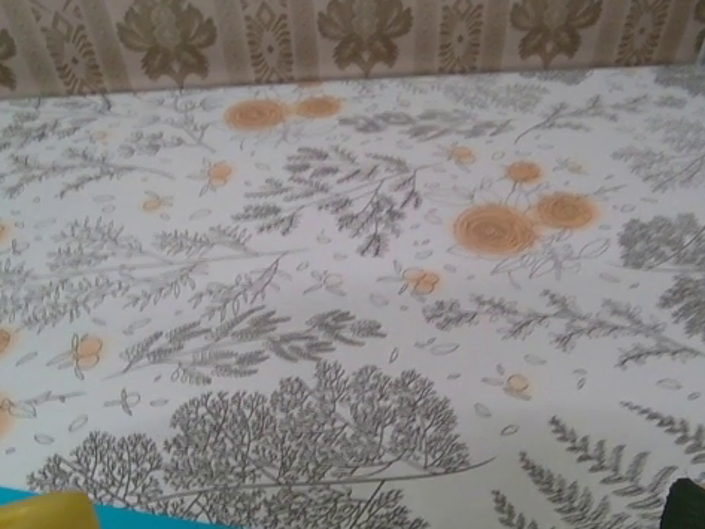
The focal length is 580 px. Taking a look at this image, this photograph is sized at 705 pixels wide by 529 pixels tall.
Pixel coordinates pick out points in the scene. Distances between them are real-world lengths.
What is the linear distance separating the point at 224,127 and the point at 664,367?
0.931 feet

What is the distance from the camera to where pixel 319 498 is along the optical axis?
0.630 feet

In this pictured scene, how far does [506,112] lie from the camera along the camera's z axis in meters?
0.376

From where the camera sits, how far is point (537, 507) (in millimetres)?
186

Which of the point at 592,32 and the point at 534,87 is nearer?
the point at 534,87

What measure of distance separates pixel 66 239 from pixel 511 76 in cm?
30.4

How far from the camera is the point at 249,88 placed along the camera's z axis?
41.0cm

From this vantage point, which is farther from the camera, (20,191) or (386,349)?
(20,191)

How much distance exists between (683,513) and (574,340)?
0.158 metres

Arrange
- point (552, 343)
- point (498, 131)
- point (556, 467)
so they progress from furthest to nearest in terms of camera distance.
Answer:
point (498, 131) > point (552, 343) > point (556, 467)

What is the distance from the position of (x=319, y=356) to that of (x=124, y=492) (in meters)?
0.086

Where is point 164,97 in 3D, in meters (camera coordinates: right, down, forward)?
(-0.128, -0.113, 0.407)

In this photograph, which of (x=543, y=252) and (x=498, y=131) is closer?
(x=543, y=252)

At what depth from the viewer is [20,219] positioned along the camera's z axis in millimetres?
313

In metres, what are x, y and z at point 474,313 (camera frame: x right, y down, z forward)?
(0.053, 0.021, 0.251)

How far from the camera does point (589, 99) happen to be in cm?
38.6

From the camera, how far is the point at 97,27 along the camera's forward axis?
417mm

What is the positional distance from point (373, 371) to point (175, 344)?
84 millimetres

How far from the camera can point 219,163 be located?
34.5 centimetres

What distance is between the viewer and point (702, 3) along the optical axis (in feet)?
1.398

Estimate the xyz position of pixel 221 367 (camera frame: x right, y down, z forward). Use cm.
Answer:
(-5.3, 4.2, 23.5)

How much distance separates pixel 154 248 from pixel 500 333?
171 millimetres

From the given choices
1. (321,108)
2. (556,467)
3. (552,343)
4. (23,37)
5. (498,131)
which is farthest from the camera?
(23,37)
